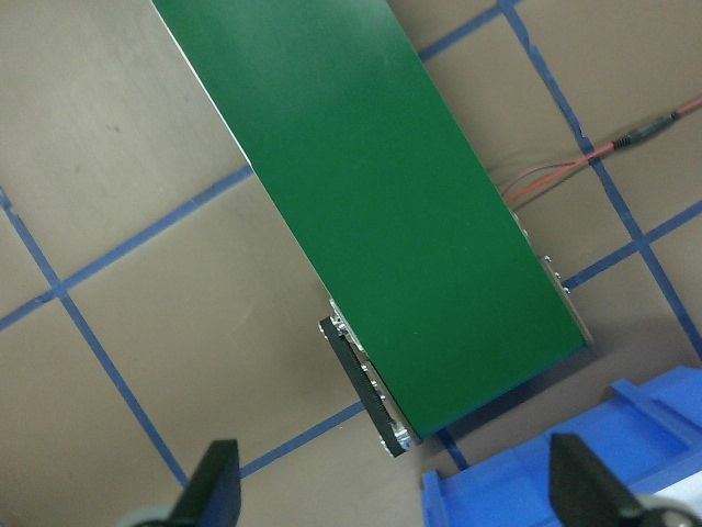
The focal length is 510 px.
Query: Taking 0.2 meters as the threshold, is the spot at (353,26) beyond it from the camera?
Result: Yep
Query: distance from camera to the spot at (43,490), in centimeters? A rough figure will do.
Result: 50 centimeters
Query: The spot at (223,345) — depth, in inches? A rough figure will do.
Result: 19 inches
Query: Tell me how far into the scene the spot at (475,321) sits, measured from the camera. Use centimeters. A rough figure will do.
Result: 39 centimeters
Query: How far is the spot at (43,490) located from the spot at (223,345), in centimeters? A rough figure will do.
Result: 24 centimeters
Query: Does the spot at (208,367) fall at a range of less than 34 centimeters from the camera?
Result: Nope
